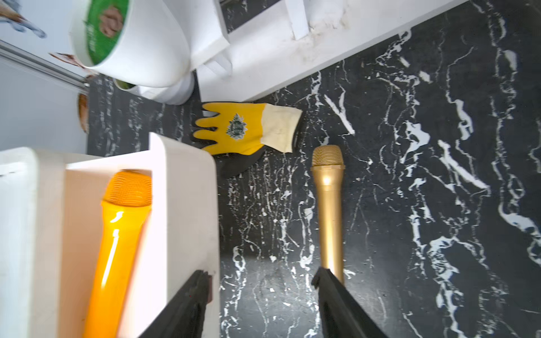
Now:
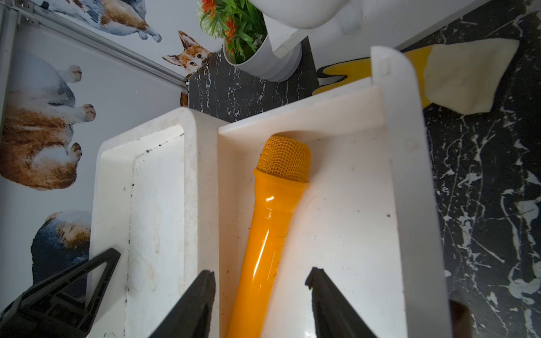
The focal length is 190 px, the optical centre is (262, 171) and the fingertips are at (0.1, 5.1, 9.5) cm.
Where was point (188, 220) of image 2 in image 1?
[26, 244]
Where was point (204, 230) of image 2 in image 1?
[42, 251]
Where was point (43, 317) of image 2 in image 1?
out of view
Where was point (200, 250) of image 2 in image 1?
[36, 268]
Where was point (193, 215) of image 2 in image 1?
[30, 240]
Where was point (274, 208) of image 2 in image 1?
[119, 227]
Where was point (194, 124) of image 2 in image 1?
[35, 163]
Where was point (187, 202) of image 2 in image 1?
[26, 229]
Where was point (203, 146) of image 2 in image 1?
[45, 182]
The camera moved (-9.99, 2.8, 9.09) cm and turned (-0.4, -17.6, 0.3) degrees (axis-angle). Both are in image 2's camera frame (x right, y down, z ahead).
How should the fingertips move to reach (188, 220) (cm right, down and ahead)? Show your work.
Same point in image 1: (26, 244)
Lens distortion: small
Without the rotation = (26, 244) rotated by (0.4, 17.6, -0.3) degrees = (137, 225)
Shift in x = 137 − 188 = -51 px
Pixels from centre = 137 − 262 = -125 px
Depth = (focal length × move right − pixels from centre × move ahead) / shift = (190 × (-9.99) − (-125) × 9.09) / (-51) = (-1898.1 − (-1136.25)) / (-51) = -761.85 / (-51) = 14.9 cm
Right of the camera ≈ -5.8 cm
Down from the camera ≈ 3.6 cm
Offset = (right, down, depth) − fingertips = (-5.8, 3.6, 14.9) − (0.1, 5.1, 9.5) = (-5.9, -1.5, 5.4) cm
Between the fingers? no
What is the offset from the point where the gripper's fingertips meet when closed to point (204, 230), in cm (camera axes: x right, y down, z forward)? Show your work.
Same point in image 1: (42, 251)
Lens distortion: small
Without the rotation = (42, 251) rotated by (0.4, 17.6, -0.3) degrees = (146, 232)
Shift in x = 146 − 204 = -58 px
Pixels from centre = 146 − 262 = -116 px
Depth = (focal length × move right − pixels from centre × move ahead) / shift = (190 × (-9.99) − (-116) × 9.09) / (-58) = (-1898.1 − (-1054.44)) / (-58) = -843.66 / (-58) = 14.5 cm
Right of the camera ≈ -4.4 cm
Down from the camera ≈ 4.2 cm
Offset = (right, down, depth) − fingertips = (-4.4, 4.2, 14.5) − (0.1, 5.1, 9.5) = (-4.5, -0.9, 5.0) cm
Between the fingers? no
